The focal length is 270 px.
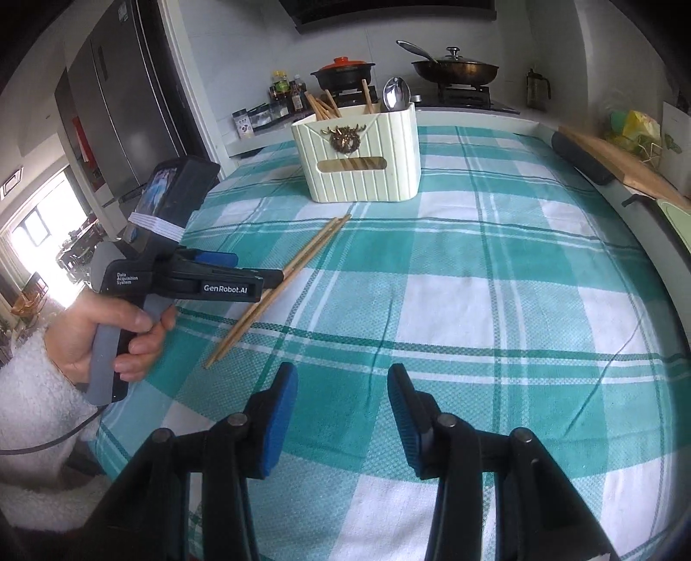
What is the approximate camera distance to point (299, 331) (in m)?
0.222

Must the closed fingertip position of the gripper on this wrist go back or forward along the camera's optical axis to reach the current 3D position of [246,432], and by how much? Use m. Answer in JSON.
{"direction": "back", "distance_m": 0.055}

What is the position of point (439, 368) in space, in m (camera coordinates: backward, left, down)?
(-0.174, -0.069, 0.050)

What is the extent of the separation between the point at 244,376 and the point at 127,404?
0.154 m

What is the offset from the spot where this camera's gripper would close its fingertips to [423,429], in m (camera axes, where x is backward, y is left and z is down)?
(0.055, -0.025, 0.005)

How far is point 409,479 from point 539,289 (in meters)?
0.196

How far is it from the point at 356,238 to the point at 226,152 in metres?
0.822

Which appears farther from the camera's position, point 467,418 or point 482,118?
point 482,118

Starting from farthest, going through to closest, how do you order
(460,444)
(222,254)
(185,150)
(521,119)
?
(185,150) → (521,119) → (222,254) → (460,444)

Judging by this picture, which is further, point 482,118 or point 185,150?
point 185,150

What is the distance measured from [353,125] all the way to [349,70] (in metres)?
0.737

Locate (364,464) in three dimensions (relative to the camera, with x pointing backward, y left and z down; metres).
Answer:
(-0.139, -0.014, 0.101)

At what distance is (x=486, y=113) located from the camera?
1.698 ft

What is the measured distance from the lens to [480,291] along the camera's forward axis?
0.693ft

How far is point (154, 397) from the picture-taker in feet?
0.651

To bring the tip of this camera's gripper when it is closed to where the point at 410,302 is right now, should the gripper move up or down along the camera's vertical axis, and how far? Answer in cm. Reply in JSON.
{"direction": "up", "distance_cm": 3.3}

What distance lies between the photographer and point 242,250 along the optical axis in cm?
33.8

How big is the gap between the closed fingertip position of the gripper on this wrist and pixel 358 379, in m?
0.058

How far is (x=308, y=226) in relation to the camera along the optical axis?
0.338m

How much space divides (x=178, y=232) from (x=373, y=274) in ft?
0.575

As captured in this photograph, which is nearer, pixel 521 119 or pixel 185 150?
pixel 521 119

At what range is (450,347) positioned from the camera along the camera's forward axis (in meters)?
0.183

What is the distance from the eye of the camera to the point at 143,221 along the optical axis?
140 mm

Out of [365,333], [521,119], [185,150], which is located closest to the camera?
[365,333]

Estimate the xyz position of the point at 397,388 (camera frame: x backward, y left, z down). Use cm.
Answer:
(-10.2, -2.3, 3.7)

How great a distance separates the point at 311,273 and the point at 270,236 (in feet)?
0.376

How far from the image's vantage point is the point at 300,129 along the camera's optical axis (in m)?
0.294
